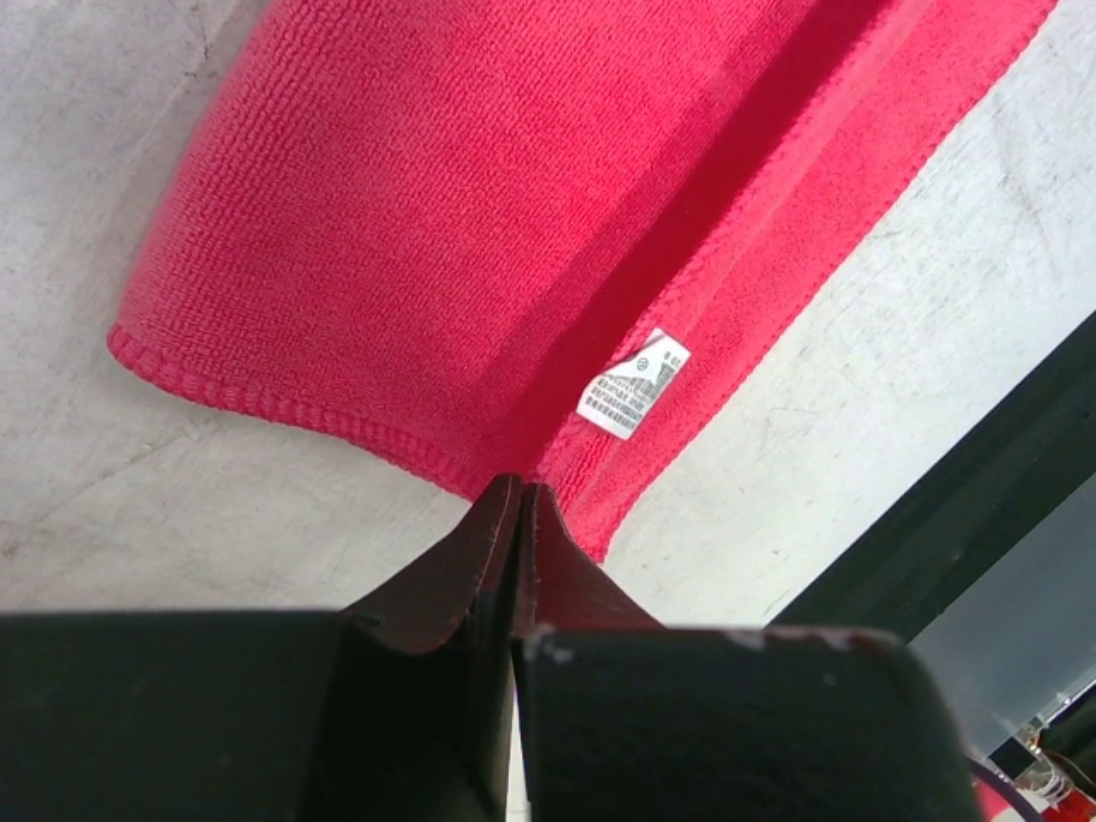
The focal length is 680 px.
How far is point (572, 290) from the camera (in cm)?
15.8
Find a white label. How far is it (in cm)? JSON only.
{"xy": [622, 394], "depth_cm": 15.5}
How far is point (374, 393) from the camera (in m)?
0.151
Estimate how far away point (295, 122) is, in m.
0.118
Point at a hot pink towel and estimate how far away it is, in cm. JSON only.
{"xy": [439, 209], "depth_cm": 13.6}
